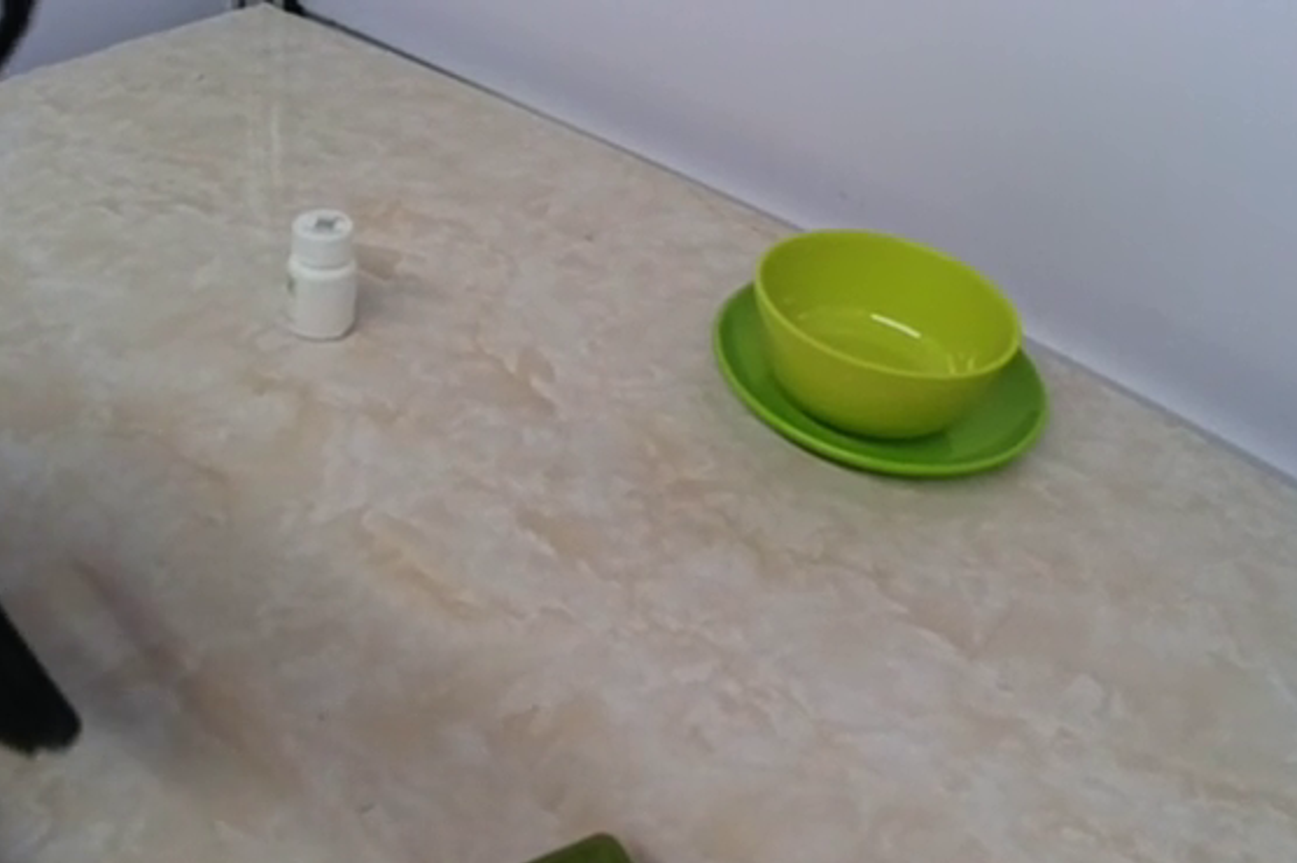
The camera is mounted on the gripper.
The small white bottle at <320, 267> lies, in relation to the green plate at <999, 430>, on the left side of it in the image.
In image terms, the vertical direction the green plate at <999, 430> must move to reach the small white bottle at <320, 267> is up.
